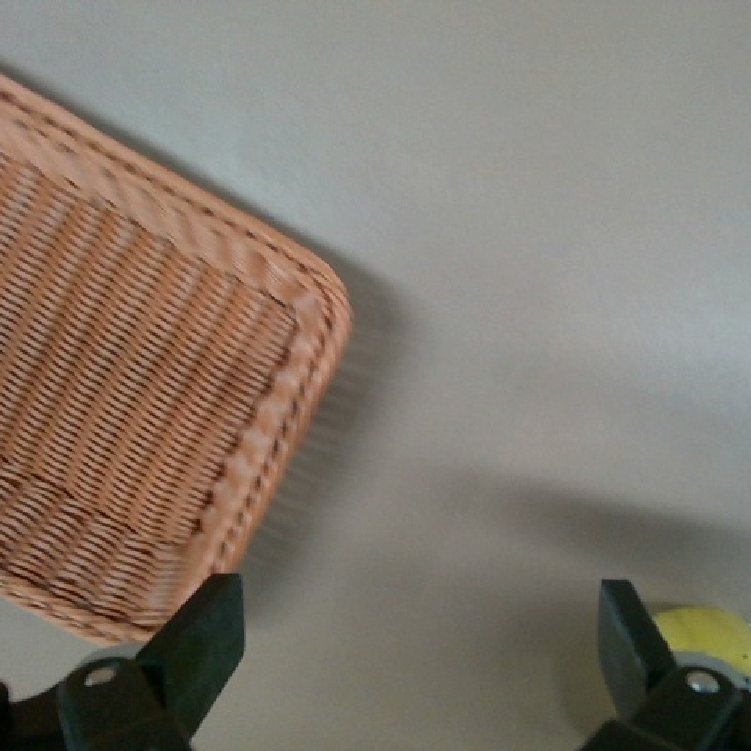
[request] Sideways move to line up with the brown basket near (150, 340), please.
[reply] Left 17.6 cm.
[request] I'm the arm. In my wrist camera, how far is the brown basket above or below where I'm pointing?
[reply] Up 7.0 cm.
[request] What distance along the pointing axis separates the jaws from the brown basket?
[reply] 20.6 cm.
